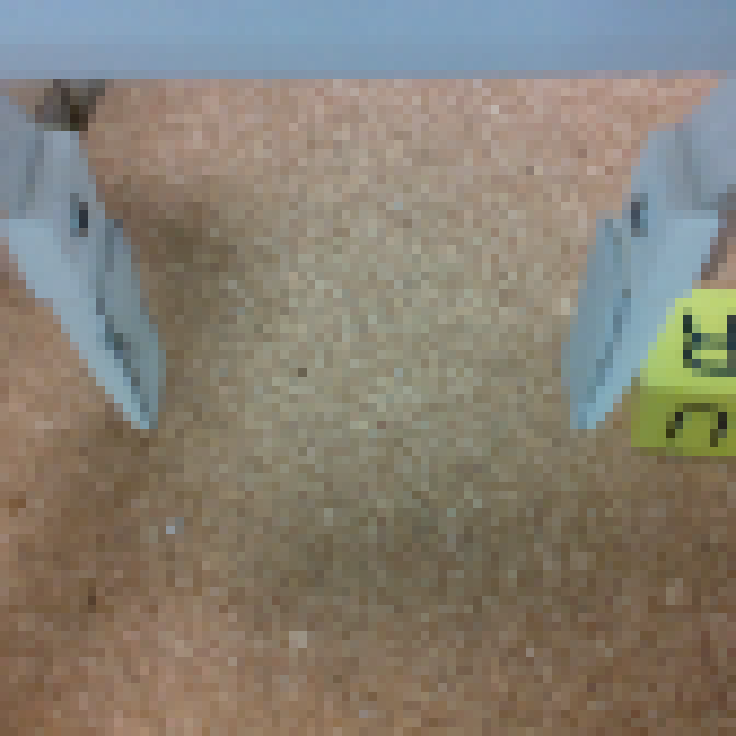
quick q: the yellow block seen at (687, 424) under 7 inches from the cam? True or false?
False.
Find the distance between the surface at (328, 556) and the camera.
10.2 inches.
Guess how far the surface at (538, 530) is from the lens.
10.2 inches.
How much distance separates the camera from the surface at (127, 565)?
10.3 inches.
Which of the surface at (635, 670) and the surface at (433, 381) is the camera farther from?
The surface at (433, 381).
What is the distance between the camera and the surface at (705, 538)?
10.0 inches.
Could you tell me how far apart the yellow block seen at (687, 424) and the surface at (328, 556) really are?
4.2 inches.
